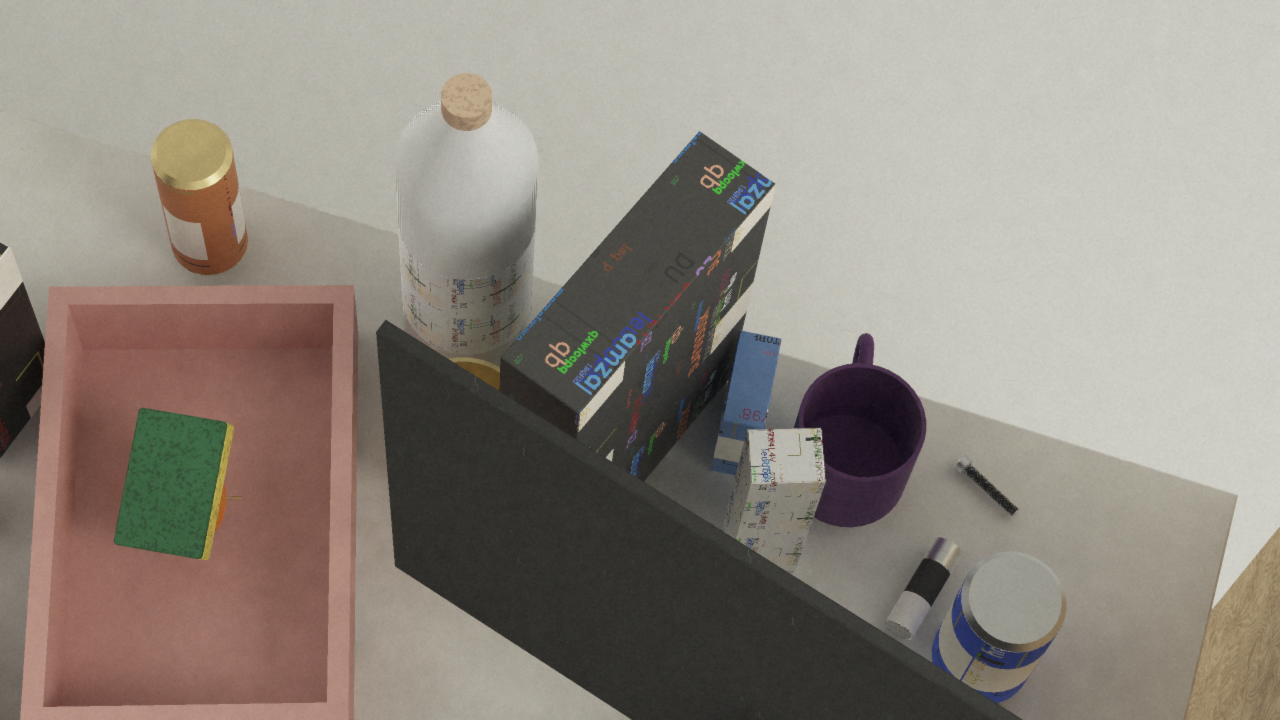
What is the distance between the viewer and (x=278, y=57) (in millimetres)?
2612

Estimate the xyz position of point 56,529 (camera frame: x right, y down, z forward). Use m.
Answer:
(-0.371, 0.108, 1.639)

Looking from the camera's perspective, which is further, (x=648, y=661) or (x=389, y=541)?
(x=389, y=541)

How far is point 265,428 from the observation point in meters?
1.744

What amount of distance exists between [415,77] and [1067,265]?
68.3 cm

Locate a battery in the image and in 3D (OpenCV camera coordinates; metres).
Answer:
[923,588], at (0.188, 0.151, 1.706)

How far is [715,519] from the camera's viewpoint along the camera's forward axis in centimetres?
174.0

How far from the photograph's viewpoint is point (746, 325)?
2.520m

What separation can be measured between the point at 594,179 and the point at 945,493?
2.950ft

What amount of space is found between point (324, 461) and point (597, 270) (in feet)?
1.077

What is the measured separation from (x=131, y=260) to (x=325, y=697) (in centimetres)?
34.7

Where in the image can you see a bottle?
(466, 222)

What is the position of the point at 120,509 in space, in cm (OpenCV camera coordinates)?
(-32.9, 9.5, 163.3)

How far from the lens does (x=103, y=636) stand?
5.504 ft

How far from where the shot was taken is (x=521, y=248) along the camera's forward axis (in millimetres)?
1629

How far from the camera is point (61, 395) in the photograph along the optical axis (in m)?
1.667

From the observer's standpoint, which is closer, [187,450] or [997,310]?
[187,450]

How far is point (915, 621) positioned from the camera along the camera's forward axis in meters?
1.699
